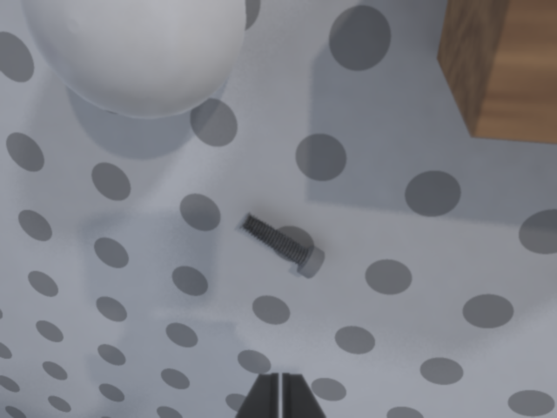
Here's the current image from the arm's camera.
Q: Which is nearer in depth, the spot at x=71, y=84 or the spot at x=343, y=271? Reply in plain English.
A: The spot at x=71, y=84 is closer to the camera.
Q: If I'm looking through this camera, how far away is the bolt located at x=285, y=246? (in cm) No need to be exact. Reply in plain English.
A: Approximately 19 cm.
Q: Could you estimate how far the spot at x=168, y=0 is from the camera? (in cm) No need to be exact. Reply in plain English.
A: It's about 10 cm away.
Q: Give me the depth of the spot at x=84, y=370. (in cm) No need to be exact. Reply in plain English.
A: Estimated at 32 cm.
